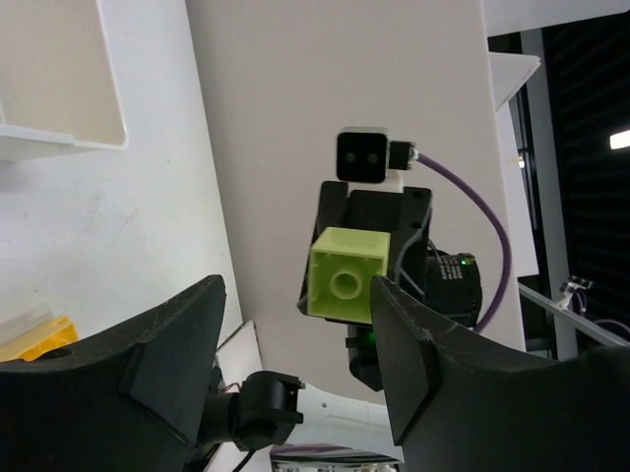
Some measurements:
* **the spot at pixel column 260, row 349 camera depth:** 32.0 in
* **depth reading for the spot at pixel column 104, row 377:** 2.5 in
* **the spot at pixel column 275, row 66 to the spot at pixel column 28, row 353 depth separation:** 18.7 in
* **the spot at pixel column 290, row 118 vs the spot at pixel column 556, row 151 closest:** The spot at pixel column 290, row 118
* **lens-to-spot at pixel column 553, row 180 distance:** 147.8 in
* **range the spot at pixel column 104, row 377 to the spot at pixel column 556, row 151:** 174.9 in
